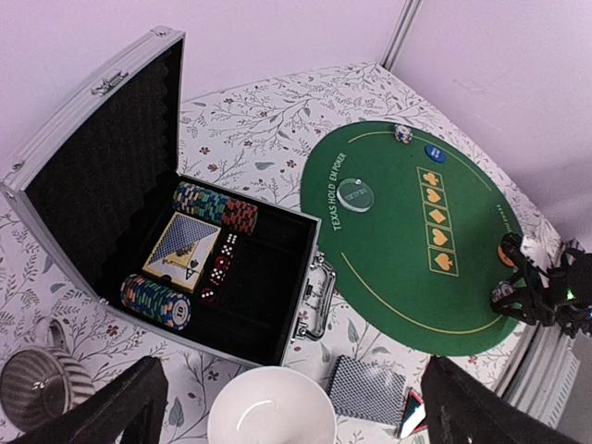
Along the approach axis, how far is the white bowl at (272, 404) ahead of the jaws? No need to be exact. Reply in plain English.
To be level with the white bowl, the gripper must still advance 0.12 metres.

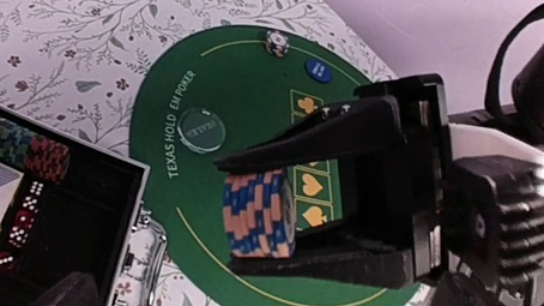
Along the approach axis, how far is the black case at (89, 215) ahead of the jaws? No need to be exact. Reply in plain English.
To be level with the black case, the gripper must still advance 0.21 metres.

